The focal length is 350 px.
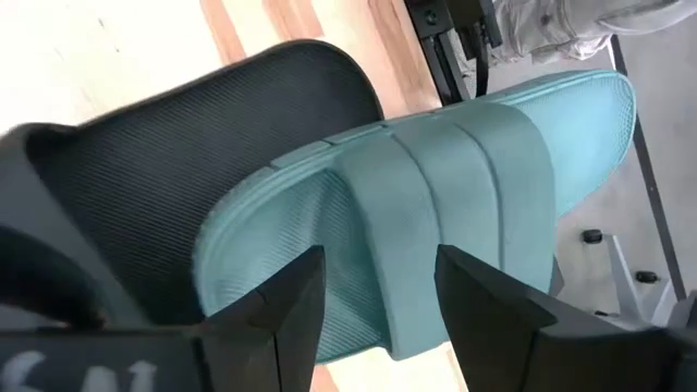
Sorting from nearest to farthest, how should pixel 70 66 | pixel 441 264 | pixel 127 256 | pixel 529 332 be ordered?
pixel 529 332, pixel 441 264, pixel 127 256, pixel 70 66

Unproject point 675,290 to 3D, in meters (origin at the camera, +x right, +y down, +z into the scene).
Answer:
(1.454, 0.407, 1.562)

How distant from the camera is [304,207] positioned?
0.128 metres

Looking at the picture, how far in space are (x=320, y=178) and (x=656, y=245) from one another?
1935 millimetres

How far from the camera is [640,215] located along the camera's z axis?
146.7 centimetres

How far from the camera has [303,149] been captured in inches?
5.39

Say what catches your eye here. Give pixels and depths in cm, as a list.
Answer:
- ribbed strap (457,154): 12.9 cm
- teal slide (436,185): 12.5 cm
- black slide (164,163): 13.2 cm

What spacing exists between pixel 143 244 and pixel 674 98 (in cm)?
209.5

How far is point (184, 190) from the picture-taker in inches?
5.28

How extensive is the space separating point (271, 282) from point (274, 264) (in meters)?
0.051

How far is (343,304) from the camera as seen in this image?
14.3 centimetres

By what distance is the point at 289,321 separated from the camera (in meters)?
0.063

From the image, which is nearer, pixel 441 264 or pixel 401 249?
pixel 441 264

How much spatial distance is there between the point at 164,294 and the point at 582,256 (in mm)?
1560

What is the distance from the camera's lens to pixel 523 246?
140mm

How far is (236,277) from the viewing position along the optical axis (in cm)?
12.0

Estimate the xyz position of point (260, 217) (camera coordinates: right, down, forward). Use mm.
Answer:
(-31, 6, 121)

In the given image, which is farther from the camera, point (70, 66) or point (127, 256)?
point (70, 66)
